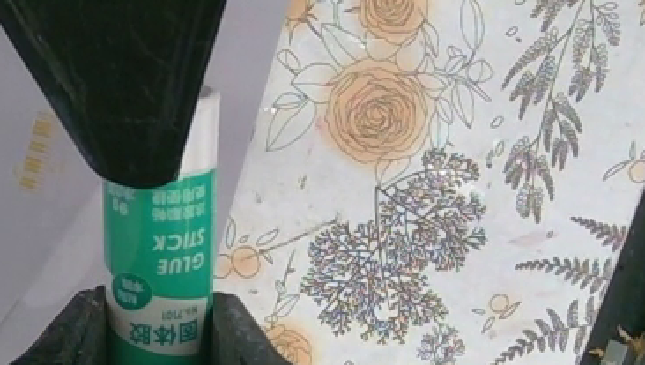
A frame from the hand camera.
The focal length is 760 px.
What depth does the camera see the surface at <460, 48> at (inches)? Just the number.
12.2
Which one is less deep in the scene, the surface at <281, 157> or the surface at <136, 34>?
surface at <136, 34>
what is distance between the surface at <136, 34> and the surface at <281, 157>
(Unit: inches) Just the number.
8.0
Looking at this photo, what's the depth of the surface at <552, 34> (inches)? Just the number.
12.3
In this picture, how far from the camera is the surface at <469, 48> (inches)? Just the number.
12.2
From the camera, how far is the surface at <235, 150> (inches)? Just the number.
11.8
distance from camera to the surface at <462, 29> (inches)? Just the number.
12.1
